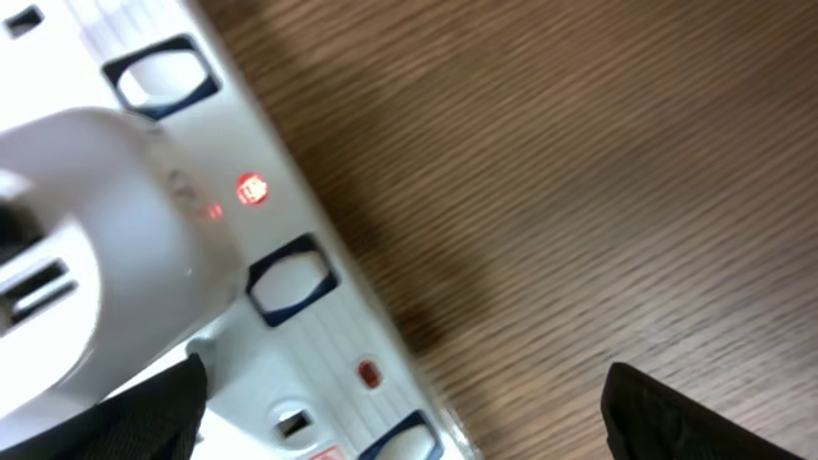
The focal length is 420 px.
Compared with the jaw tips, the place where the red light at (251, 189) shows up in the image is higher.
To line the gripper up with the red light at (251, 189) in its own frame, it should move 36 mm left and 39 mm up.
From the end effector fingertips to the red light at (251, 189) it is 57 mm.
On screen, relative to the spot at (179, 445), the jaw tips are higher.
